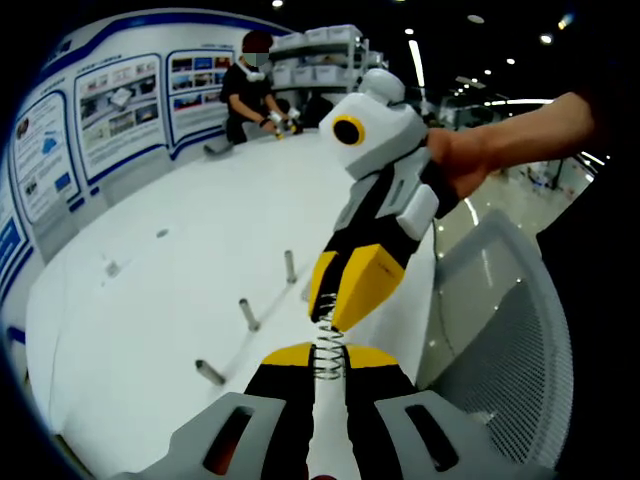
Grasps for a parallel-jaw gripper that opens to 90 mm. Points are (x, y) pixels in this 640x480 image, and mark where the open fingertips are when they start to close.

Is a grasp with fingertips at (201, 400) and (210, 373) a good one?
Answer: No

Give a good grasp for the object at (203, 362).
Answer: [[203, 386], [219, 362]]

